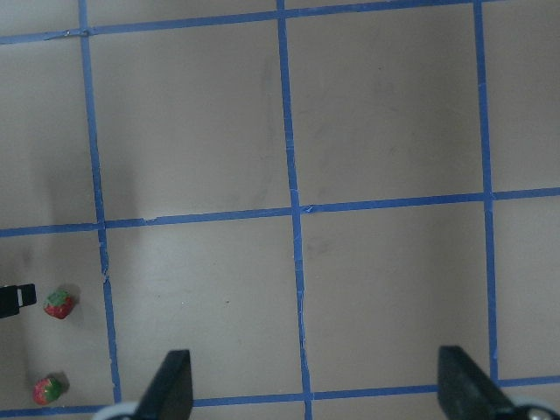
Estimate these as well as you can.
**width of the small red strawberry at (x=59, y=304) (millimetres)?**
32 mm

